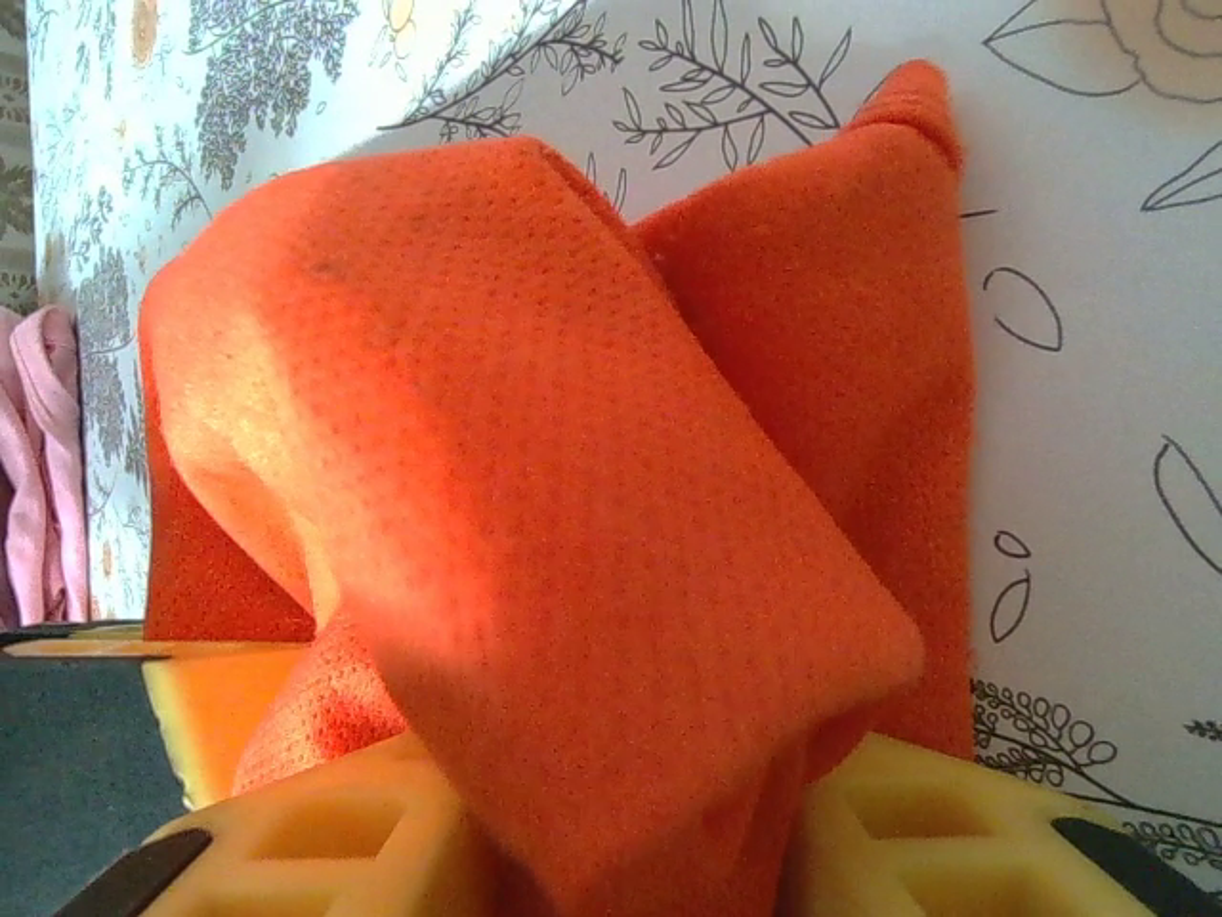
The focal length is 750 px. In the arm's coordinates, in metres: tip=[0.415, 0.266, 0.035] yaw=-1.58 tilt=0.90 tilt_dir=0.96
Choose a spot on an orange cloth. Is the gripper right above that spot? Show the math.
Orange cloth: pixel (573, 499)
Where the gripper would land: (719, 707)
Error right in the image ≈ 0.017 m (measured parallel to the ground, though from here the point appears left of the landing spot)
Error up in the image ≈ 0.031 m
Image right, in the arm's axes = (cos(yaw), sin(yaw)) = (cos(-1.58), sin(-1.58)) = (-0.009, -1.000)
Image up, in the arm's axes = (-sin(yaw), cos(yaw)) = (1.000, -0.009)
Move = error right × image right + error up × image up = 0.017 × (-0.009, -1.000) + 0.031 × (1.000, -0.009) = (0.031, -0.017) m
Goal = tip + move = (0.415, 0.266) + (0.031, -0.017) = (0.446, 0.249) m
Length of the move = √(0.031² + (-0.017)²) = 0.035 m
Lined up (within 0.02 m)? 0.035 ≥ 0.02, so no
